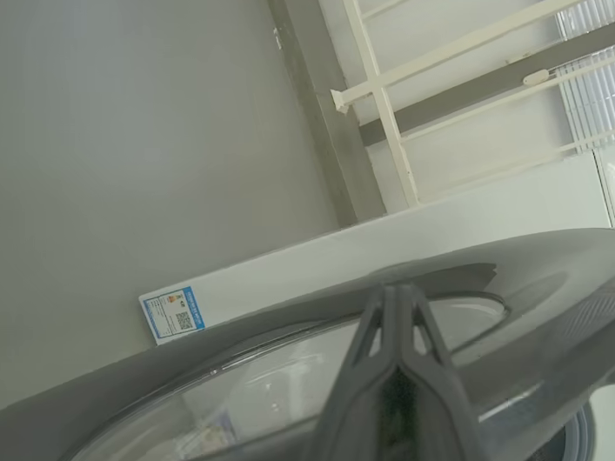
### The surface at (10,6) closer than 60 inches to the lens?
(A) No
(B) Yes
B

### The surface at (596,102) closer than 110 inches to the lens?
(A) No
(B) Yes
B

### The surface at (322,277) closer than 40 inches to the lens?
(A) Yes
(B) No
A

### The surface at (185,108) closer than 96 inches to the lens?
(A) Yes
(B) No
A

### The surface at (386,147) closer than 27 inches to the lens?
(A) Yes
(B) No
B

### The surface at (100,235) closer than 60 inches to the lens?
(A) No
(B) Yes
B

